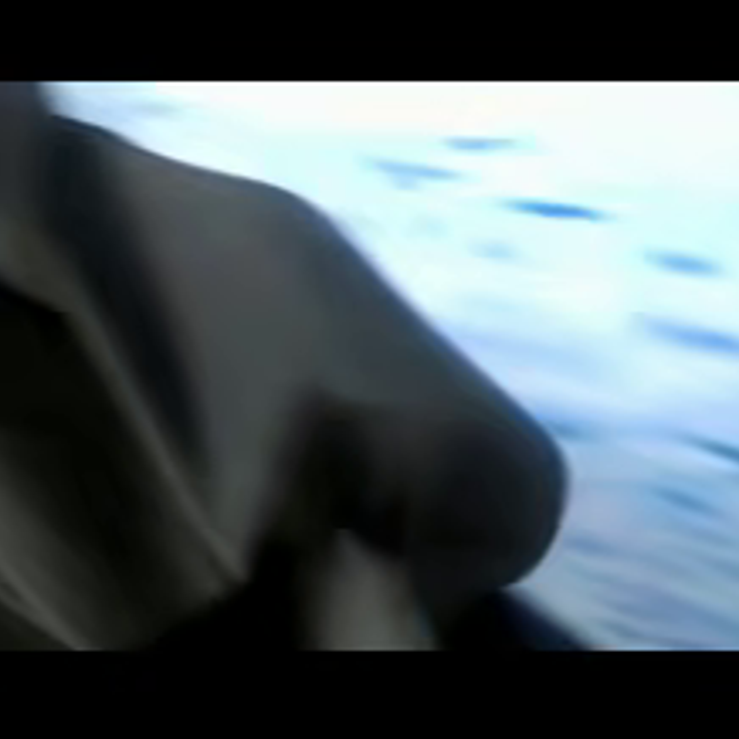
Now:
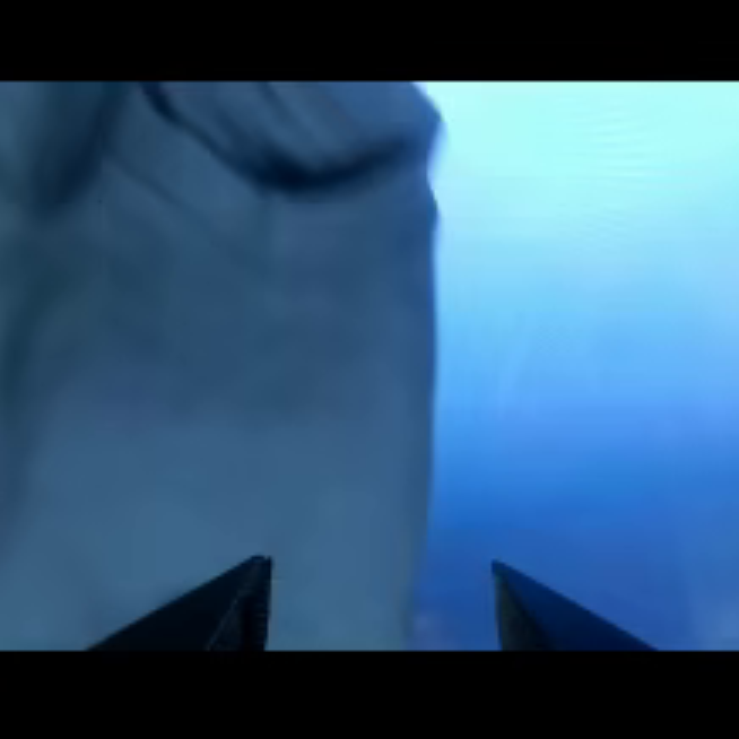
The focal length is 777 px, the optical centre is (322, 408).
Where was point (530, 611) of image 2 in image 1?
on the gripper
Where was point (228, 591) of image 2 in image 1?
on the gripper
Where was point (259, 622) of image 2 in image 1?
on the gripper
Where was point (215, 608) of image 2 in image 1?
on the gripper
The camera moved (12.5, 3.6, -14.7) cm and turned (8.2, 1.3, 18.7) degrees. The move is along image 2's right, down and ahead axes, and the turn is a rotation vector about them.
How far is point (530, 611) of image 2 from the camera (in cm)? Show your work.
In image 1: it moves with the camera, so can't triangulate
Depth ≈ 13.3 cm
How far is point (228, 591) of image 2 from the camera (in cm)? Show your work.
In image 1: it moves with the camera, so can't triangulate
Depth ≈ 14.1 cm
